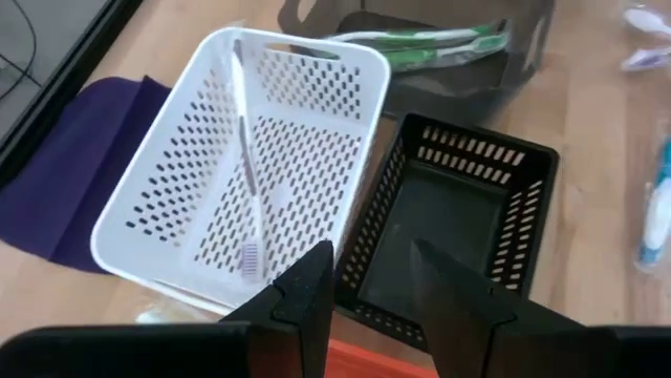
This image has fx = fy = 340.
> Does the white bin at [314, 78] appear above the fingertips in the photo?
Yes.
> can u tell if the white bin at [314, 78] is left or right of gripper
Left, no doubt.
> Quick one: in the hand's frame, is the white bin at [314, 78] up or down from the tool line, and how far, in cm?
Move 4.8 cm up.
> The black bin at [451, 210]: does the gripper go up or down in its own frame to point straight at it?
The gripper should go down.
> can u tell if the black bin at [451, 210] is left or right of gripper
Right, no doubt.
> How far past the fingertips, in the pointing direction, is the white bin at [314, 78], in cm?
I'd say 19.6 cm.
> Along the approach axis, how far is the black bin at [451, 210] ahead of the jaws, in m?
Something like 0.156 m.
